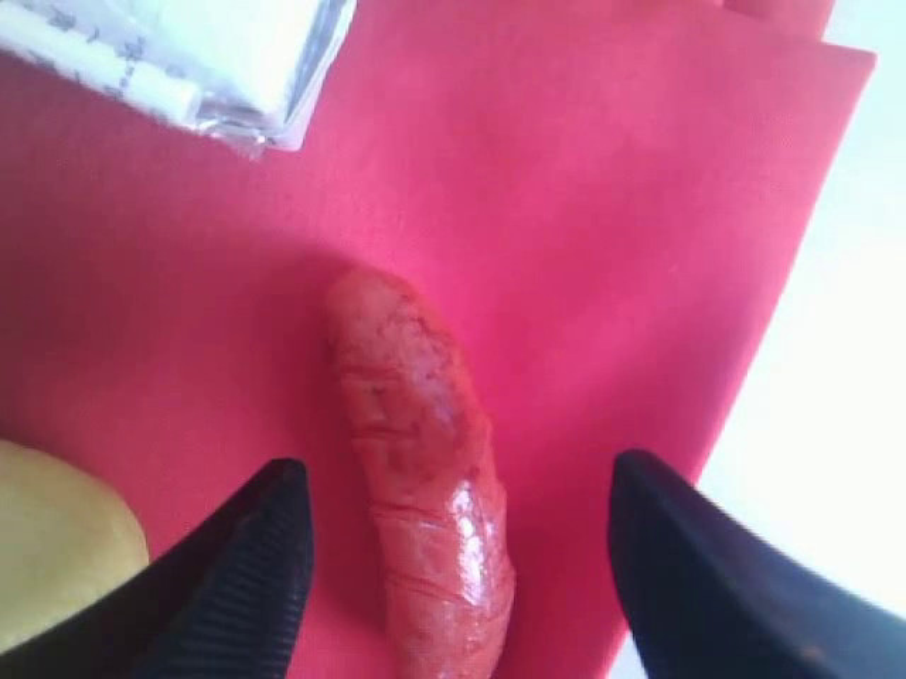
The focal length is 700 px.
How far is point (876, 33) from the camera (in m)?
0.161
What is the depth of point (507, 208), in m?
0.148
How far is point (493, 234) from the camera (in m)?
0.150
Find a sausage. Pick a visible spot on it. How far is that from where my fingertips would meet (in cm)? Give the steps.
Where the fingertips would meet: pixel (459, 507), depth ≈ 12.0 cm
Sausage: pixel (419, 423), depth ≈ 13.5 cm
Ahead = object depth - fingertip depth = 13.5 - 12.0 = 1.5 cm
Right of the fingertips ≈ -0.7 cm
Down from the fingertips ≈ -1.2 cm
Straight-line distance = √(ahead² + right² + down²) = √(1.5² + (-0.7)² + (-1.2)²) = 2.0 cm
